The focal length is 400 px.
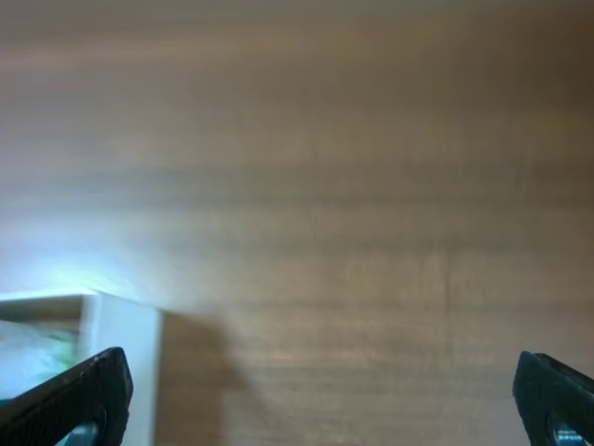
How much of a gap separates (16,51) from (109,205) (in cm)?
27.8

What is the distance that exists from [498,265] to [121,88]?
0.467m

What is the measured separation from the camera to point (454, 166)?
403 millimetres

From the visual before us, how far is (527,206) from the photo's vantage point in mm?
376

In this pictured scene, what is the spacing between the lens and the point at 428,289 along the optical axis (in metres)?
0.362

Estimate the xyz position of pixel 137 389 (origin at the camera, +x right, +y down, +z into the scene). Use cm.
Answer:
(-12.7, 13.4, 33.5)

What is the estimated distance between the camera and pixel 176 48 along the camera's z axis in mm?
511

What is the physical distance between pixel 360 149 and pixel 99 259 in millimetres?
290

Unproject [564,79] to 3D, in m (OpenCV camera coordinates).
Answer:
(0.300, -0.160, 0.421)

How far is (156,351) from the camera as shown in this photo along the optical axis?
14.69 inches

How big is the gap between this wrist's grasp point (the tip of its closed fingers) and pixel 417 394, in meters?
0.278

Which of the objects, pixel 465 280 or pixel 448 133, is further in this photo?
pixel 448 133

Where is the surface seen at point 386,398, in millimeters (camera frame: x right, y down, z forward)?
(76, 149, 334)

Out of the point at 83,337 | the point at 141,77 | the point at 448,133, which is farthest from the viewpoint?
the point at 141,77

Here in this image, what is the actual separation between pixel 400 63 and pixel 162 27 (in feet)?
1.002

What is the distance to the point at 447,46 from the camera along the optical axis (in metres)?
0.458

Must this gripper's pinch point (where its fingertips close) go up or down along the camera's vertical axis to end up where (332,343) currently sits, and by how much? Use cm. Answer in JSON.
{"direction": "down", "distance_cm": 7.3}

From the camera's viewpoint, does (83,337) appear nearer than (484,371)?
No

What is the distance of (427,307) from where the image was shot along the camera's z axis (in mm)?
356

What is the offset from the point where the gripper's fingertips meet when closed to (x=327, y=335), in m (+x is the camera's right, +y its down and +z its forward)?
(0.019, 0.066, 0.267)

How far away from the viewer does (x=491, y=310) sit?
347mm

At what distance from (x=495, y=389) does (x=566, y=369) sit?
0.965 feet

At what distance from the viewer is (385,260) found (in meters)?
0.378

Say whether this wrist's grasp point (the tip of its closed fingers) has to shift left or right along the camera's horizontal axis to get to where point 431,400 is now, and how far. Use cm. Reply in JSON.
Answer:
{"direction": "right", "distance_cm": 10.5}

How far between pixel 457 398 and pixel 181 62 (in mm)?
475

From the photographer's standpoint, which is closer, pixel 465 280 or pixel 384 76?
pixel 465 280

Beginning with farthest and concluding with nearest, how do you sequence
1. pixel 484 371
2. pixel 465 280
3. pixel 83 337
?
pixel 83 337, pixel 465 280, pixel 484 371
